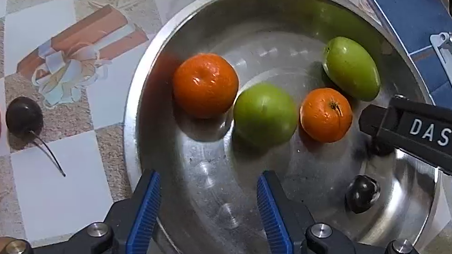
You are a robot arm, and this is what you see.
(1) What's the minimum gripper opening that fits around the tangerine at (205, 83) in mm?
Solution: 38 mm
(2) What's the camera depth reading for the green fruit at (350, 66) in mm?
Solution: 181 mm
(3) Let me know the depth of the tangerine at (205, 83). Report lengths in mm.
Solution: 157 mm
